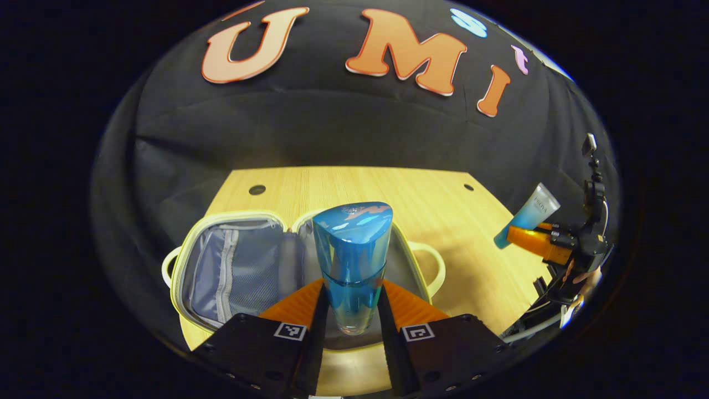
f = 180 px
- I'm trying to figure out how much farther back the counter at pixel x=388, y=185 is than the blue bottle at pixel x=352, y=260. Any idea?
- 0.577 m
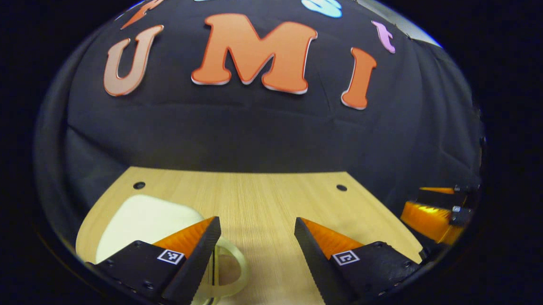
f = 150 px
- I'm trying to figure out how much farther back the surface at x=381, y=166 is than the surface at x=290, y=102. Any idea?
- 0.253 m
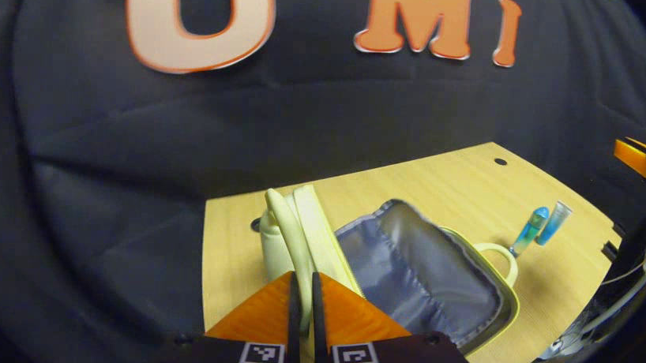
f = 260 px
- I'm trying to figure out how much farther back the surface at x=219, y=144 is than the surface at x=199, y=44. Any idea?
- 0.186 m
